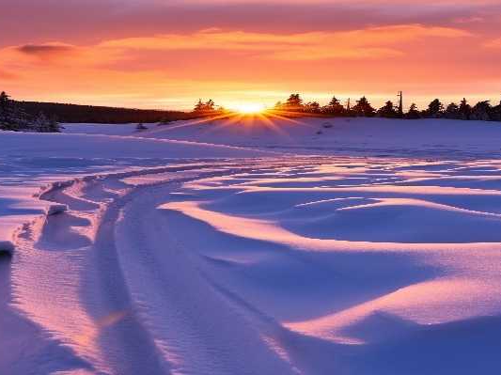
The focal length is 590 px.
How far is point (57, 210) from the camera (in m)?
6.434
